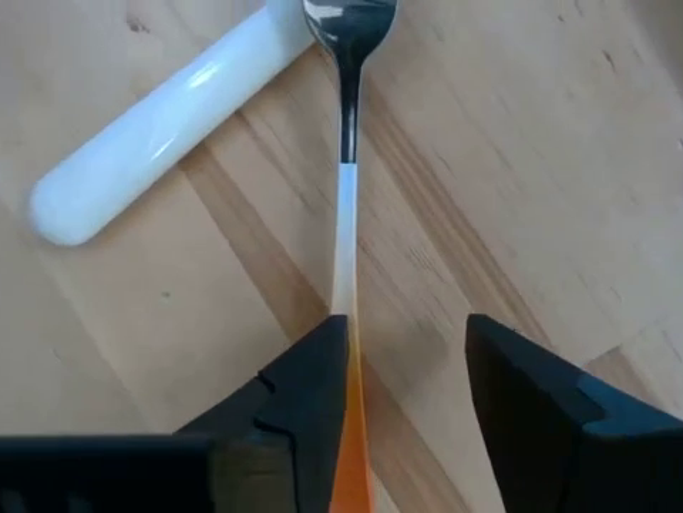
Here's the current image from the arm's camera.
The depth of the orange handle at (352, 463) is 115 millimeters.
Between the point at (370, 101) and the orange handle at (352, 463), the distance is 89 millimeters.
By my estimate, the orange-handled fork at (346, 242) is 112 millimeters from the camera.
